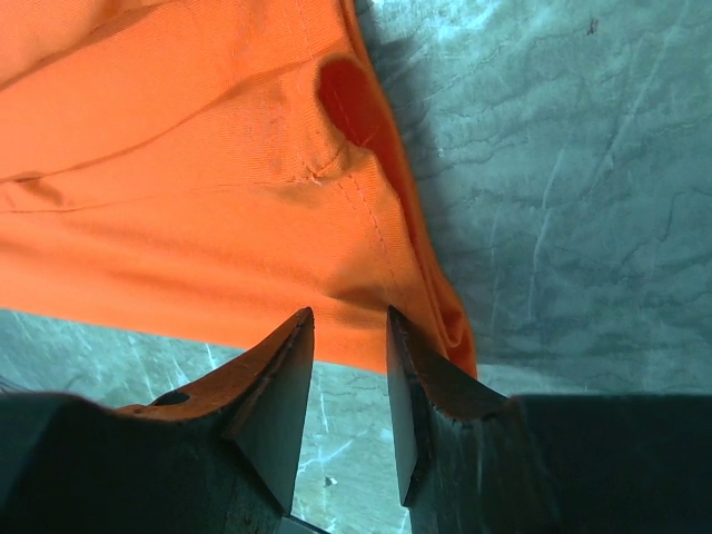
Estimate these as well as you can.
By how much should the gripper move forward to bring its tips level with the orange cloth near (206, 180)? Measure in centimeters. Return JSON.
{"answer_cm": 3.8}
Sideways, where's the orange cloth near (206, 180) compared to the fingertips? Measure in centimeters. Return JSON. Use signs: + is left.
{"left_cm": 5.0}
